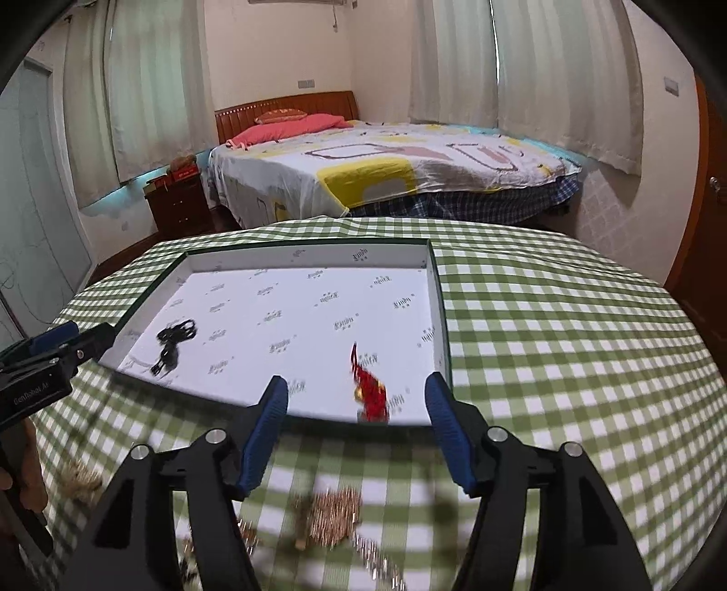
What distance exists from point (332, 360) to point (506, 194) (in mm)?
840

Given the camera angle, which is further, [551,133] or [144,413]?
[551,133]

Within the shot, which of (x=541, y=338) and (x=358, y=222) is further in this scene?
(x=358, y=222)

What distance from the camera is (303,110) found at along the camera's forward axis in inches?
80.71

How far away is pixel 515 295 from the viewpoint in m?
0.261

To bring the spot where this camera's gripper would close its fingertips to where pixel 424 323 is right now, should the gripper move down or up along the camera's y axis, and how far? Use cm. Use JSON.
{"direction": "up", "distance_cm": 2.6}

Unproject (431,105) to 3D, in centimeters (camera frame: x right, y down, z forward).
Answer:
(54.6, -146.4, 152.9)

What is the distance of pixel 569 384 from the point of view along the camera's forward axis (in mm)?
171

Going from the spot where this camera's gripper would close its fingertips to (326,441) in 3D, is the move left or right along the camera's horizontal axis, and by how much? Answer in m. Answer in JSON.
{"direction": "left", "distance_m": 0.020}

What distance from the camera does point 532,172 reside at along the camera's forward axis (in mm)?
806

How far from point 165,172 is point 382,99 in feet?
6.461

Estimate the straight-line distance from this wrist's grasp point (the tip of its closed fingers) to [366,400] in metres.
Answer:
0.052

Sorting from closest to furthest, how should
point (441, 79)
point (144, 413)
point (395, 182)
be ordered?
point (144, 413) < point (395, 182) < point (441, 79)

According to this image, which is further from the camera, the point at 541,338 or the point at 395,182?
the point at 395,182

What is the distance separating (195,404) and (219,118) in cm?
247.7

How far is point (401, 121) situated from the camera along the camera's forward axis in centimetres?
192.4

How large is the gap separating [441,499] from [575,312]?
0.783 feet

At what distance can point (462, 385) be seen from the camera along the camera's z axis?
18.9 centimetres

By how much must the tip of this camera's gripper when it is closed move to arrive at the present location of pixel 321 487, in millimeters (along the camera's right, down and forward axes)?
(-21, 68, 13)

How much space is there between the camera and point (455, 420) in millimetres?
83

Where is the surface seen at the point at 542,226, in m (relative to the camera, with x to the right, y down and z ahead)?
(1.130, -0.512, 1.349)

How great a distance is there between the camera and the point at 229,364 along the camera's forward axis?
0.220 metres

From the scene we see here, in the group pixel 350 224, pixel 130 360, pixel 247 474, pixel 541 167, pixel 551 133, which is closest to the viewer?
pixel 247 474

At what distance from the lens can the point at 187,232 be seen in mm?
1810

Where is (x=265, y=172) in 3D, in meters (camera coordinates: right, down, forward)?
(-0.253, -0.390, 0.684)

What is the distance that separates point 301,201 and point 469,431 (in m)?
0.541

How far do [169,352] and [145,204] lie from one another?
2404mm
